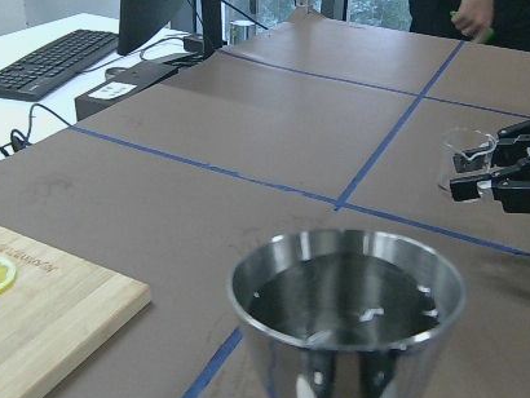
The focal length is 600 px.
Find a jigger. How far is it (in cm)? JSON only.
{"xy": [348, 313], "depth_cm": 20.3}
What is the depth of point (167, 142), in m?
0.798
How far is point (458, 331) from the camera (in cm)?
51.0
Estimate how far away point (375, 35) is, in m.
1.343
